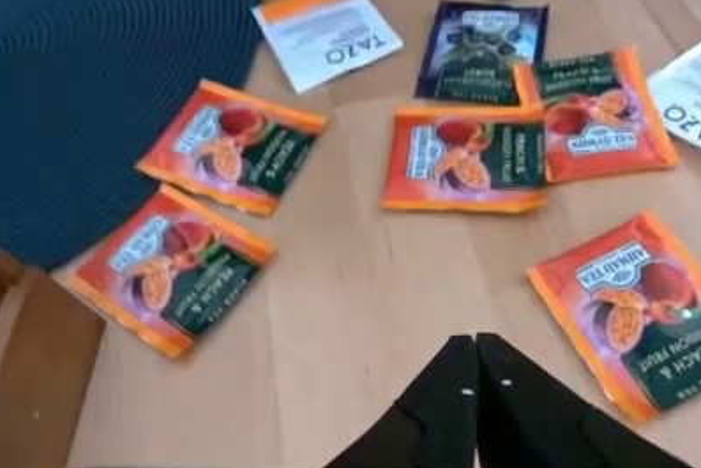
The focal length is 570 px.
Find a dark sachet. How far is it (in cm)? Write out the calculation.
Location: (486, 36)
Endpoints: (427, 47), (541, 58)
Size in pixels = √((541 - 427)² + (58 - 47)²) = 115 px
True size ≈ 6.4 cm
Depth = focal length · true size / size in pixels = 570 · 6.4 / 115 = 31.7 cm
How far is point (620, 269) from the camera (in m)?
0.238
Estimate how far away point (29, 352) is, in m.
0.205
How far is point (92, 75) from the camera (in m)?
0.334
